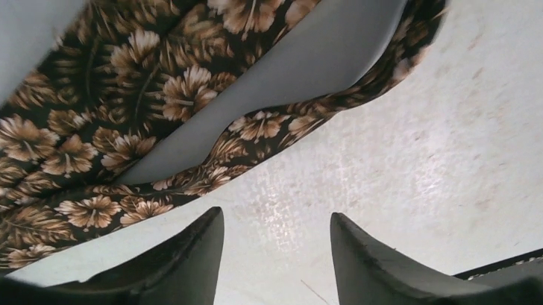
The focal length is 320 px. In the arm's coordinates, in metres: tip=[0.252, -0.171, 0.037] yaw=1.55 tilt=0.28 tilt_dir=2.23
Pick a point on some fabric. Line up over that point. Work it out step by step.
Fabric: at (147, 56)
Spot straight below the gripper: (262, 175)
Gap right in the image ≈ -0.041 m
Gap up in the image ≈ 0.069 m
Image right, in the arm's axes = (cos(yaw), sin(yaw)) = (cos(1.55), sin(1.55)) = (0.021, 1.000)
Image up, in the arm's axes = (-sin(yaw), cos(yaw)) = (-1.000, 0.021)
Move = gap right * image right + gap up * image up = -0.041 * (0.021, 1.000) + 0.069 * (-1.000, 0.021) = (-0.070, -0.040) m
Target = tip + move = (0.252, -0.171) + (-0.070, -0.040) = (0.182, -0.211) m
Length of the move = sqrt((-0.070)^2 + (-0.040)^2) = 0.081 m
Lined up already (within 0.02 m)? 0.081 >= 0.02, so no
